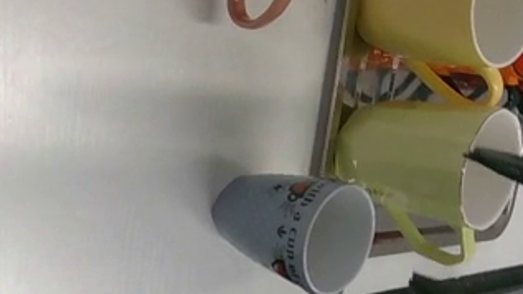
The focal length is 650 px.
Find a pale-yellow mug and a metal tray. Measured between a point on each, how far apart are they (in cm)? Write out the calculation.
Pale-yellow mug: at (405, 149), depth ≈ 44.0 cm
Metal tray: at (353, 86), depth ≈ 48.4 cm
Gap across the image ≈ 5.8 cm
Depth gap = 48.4 - 44.0 = 4.4 cm
Distance = sqrt(gap across the image^2 + depth gap^2) = sqrt(5.8^2 + 4.4^2) = 7.3 cm
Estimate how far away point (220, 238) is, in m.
0.447
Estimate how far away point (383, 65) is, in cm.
49.9
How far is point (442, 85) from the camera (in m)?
0.469
